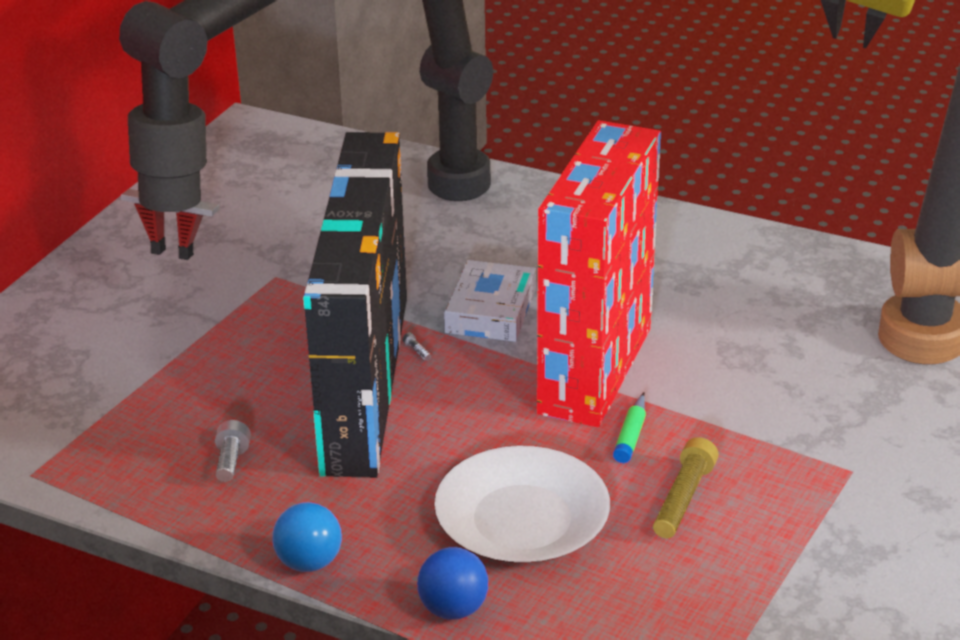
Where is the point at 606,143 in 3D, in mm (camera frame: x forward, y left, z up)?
(1551, -114, 159)

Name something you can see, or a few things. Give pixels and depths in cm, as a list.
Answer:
- box (596, 271): 147.6 cm
- ball (452, 583): 134.0 cm

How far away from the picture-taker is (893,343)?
164.7 centimetres

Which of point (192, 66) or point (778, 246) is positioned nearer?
point (192, 66)

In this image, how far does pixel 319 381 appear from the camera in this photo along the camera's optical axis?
146.0cm

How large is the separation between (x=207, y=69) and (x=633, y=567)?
0.906 metres

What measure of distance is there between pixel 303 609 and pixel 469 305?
40.8 cm

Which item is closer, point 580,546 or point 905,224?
point 580,546

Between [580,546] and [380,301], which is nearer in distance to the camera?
[580,546]

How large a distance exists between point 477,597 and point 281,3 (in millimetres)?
1551

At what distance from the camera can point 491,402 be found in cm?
160.6

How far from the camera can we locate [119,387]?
163.4 cm

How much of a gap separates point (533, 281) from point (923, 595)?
0.533 metres

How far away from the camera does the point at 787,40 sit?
3.698 meters

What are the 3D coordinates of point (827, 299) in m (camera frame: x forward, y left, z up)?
(1.737, -0.351, 0.021)

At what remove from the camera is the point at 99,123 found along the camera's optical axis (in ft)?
6.091

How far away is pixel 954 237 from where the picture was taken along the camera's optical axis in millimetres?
1560

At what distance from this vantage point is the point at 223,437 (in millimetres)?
1536
